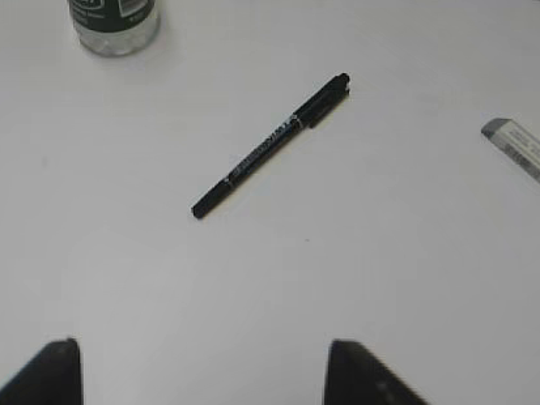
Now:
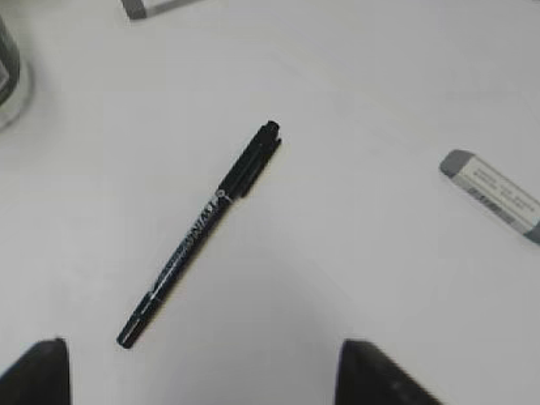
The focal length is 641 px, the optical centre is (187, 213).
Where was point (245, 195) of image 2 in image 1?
[313, 126]
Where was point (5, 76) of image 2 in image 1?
[144, 0]
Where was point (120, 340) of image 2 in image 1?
[194, 210]
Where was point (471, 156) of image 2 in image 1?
[509, 120]
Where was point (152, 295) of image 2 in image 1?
[227, 181]
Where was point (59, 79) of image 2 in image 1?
[178, 26]
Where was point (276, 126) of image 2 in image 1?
[347, 78]
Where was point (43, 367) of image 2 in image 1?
on the gripper
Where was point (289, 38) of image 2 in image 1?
[367, 23]
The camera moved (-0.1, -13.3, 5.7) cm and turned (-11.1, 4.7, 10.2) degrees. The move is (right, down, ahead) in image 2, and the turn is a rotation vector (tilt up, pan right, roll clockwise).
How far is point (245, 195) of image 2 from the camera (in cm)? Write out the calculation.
In image 1: (313, 126)
Lens distortion: small
Corrected for the turn = (313, 126) rotated by (11.1, -4.7, -10.2) degrees = (235, -21)
Shift in y = -21 − 195 = -216 px
Pixels from centre = -21 − 213 = -234 px
Depth = (focal length × move down − pixels from centre × move ahead) ÷ shift = (641 × (-13.3) − (-234) × 5.7) ÷ (-216) = (-8525.3 − (-1333.8)) ÷ (-216) = -7191.5 ÷ (-216) = 33.3 cm
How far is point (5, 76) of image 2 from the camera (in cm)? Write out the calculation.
In image 1: (144, 0)
Lens distortion: small
Corrected for the turn = (144, 0) rotated by (11.1, -4.7, -10.2) degrees = (32, -135)
Shift in y = -135 − 76 = -211 px
Pixels from centre = -135 − 213 = -348 px
Depth = (focal length × move down − pixels from centre × move ahead) ÷ shift = (641 × (-13.3) − (-348) × 5.7) ÷ (-211) = (-8525.3 − (-1983.6)) ÷ (-211) = -6541.7 ÷ (-211) = 31.0 cm
